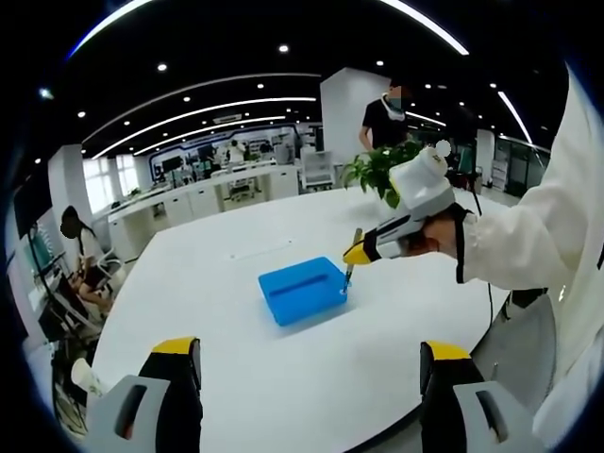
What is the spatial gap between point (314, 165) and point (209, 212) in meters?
1.704

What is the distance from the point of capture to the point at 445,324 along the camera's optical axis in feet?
1.025

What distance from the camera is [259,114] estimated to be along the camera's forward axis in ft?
15.710

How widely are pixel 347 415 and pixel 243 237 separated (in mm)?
677

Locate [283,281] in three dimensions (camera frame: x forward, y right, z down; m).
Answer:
(0.448, -0.067, 0.082)

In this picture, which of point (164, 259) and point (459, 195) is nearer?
point (164, 259)

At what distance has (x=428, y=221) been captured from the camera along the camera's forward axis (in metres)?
0.214

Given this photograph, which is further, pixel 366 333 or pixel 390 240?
pixel 366 333

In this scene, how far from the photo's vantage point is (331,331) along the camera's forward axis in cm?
34.3

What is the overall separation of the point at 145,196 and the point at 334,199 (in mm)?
4428

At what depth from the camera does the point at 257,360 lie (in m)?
0.292

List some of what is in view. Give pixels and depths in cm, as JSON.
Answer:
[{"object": "container", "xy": [302, 293], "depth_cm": 44.0}, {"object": "potted plant", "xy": [377, 170], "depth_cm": 70.7}]

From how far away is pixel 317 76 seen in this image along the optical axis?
114.47 inches

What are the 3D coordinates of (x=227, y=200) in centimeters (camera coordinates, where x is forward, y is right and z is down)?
(439.6, -203.5, -108.2)

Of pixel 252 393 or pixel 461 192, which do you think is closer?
pixel 252 393

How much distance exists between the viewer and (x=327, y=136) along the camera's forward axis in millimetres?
3586

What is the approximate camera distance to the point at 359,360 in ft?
0.929

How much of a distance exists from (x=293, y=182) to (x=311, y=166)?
402mm
